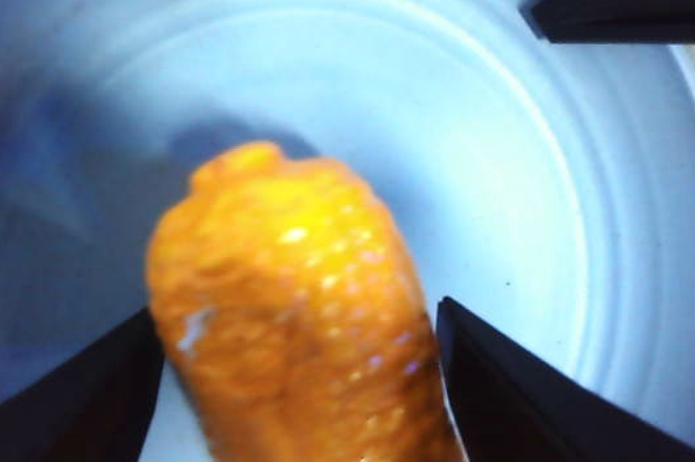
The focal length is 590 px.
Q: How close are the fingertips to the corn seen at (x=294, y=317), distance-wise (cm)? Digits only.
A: 2.3
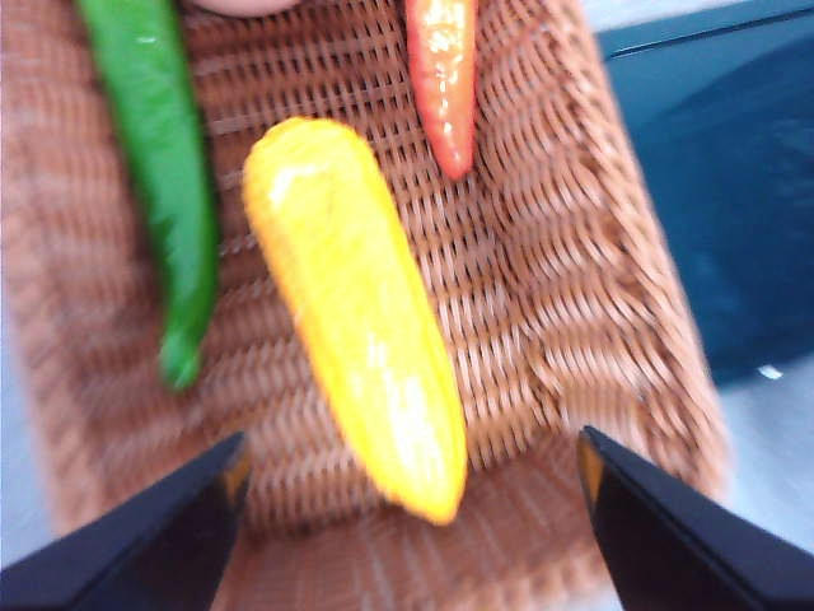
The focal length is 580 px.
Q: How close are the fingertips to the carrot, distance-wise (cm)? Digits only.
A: 15.6
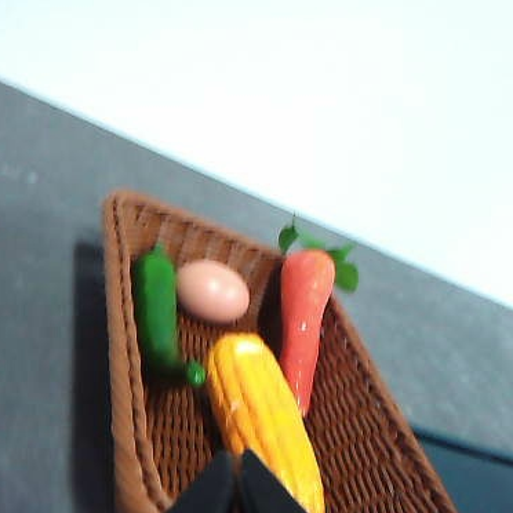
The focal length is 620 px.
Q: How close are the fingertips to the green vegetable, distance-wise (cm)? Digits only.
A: 27.2
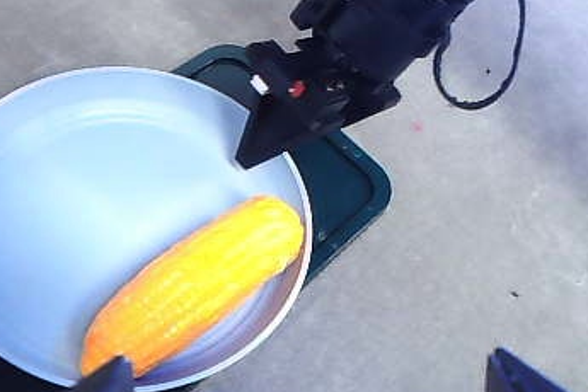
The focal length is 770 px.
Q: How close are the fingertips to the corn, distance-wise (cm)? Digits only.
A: 28.1
